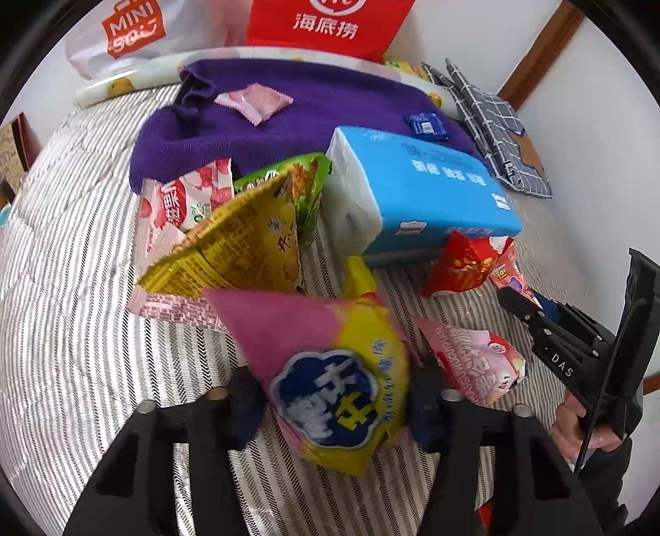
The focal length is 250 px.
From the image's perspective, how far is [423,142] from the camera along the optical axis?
0.536 feet

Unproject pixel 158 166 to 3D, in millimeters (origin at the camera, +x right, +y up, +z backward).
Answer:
(-120, 77, -128)

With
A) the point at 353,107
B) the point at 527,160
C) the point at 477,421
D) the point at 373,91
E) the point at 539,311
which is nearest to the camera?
the point at 477,421

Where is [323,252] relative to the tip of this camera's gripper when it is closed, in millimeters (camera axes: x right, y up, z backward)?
(-8, 53, -35)

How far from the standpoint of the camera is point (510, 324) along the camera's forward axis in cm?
19.5

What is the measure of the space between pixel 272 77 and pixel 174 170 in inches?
8.47

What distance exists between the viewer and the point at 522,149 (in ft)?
1.284

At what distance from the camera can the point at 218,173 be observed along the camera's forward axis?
0.142 meters

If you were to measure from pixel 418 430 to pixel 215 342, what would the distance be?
106 millimetres

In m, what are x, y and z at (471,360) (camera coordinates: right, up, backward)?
(0.073, -0.043, -0.117)

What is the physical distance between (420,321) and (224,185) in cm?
14.7

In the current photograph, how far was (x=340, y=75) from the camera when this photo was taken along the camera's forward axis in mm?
267

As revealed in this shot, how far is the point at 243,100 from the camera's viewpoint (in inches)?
6.87

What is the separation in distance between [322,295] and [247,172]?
0.328 feet

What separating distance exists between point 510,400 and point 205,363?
23.1 cm

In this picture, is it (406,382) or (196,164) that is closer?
(406,382)

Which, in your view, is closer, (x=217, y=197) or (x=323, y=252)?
(x=217, y=197)

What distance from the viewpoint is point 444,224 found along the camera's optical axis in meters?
0.134

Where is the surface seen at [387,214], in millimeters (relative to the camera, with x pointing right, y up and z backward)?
(25, 32, -119)

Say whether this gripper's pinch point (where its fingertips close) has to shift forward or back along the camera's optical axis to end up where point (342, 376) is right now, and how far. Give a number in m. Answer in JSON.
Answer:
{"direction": "back", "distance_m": 0.050}

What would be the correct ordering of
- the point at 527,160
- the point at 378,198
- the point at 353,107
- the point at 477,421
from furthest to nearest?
the point at 527,160, the point at 353,107, the point at 378,198, the point at 477,421

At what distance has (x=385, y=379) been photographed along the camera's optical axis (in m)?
0.082

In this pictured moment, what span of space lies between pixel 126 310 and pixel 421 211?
177 mm

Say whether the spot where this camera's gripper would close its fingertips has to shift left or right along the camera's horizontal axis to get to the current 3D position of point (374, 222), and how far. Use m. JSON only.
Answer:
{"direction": "right", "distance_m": 0.020}

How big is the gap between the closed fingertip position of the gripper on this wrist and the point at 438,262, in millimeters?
89

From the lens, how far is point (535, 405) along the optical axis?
16.8 cm

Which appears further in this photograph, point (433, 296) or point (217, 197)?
point (433, 296)
